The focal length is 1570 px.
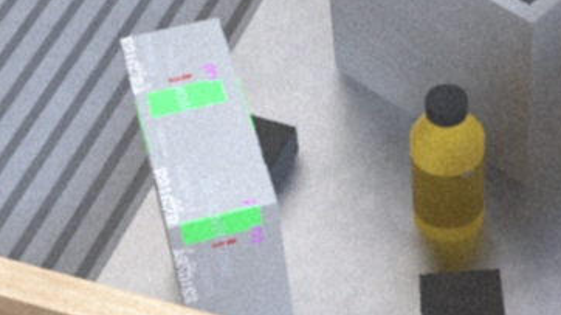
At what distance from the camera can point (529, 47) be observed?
42.49 inches

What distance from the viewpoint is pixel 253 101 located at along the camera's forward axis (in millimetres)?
1272

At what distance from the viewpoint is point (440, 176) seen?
3.618ft

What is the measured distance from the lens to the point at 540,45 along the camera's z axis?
108.5 centimetres

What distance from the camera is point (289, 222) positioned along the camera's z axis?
118.4 cm

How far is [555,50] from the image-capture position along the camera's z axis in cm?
110.7

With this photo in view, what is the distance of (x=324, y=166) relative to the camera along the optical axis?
1.22 m

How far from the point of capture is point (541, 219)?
3.815 ft
